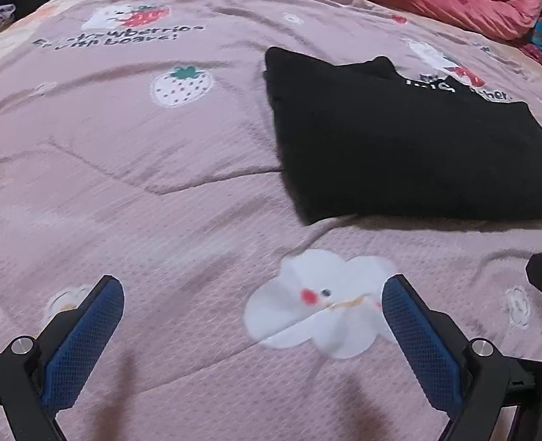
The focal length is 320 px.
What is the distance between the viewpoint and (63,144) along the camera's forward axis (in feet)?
0.714

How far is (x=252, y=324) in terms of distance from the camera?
0.506 feet

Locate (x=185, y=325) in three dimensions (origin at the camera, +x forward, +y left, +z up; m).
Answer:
(0.147, 0.041, -0.052)

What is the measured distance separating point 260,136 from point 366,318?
0.530ft

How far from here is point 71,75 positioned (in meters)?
0.275

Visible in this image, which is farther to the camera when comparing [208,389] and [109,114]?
[109,114]

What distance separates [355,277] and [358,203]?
53mm

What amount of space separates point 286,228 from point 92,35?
414mm

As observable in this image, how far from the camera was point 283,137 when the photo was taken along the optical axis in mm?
237

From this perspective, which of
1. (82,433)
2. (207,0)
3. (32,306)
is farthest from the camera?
(207,0)

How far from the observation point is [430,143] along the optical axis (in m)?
0.255

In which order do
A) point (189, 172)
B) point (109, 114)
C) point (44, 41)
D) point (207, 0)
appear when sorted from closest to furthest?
point (189, 172), point (109, 114), point (44, 41), point (207, 0)

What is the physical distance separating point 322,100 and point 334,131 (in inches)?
2.30

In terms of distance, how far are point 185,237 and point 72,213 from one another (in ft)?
0.259

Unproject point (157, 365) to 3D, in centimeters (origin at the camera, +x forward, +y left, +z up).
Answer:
(13.3, 5.2, -6.9)

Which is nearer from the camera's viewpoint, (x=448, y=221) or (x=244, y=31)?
(x=448, y=221)

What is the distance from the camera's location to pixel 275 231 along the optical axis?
194mm

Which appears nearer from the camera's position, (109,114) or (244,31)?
(109,114)

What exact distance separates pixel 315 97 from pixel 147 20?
0.325m

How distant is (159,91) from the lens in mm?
276

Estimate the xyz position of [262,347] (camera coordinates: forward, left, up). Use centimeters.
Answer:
(14.7, 0.3, -6.2)

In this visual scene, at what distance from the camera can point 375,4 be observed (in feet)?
2.212

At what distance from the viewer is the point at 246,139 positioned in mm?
247
